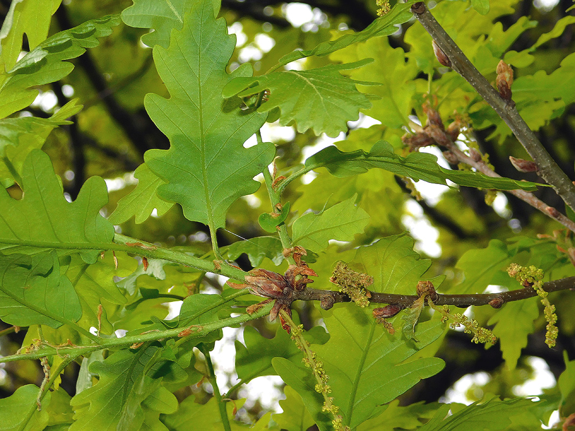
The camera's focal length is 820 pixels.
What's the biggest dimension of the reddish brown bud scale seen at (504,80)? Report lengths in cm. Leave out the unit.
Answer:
1.3
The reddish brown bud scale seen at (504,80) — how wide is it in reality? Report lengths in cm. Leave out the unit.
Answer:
0.6
